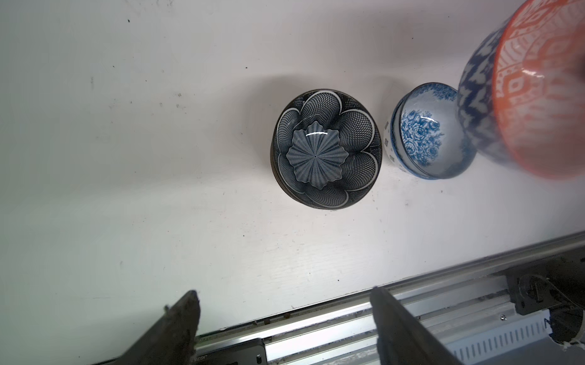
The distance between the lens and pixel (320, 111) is 0.236 m.
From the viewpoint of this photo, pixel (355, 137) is 0.240 m away.
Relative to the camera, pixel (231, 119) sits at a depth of 0.300 m.
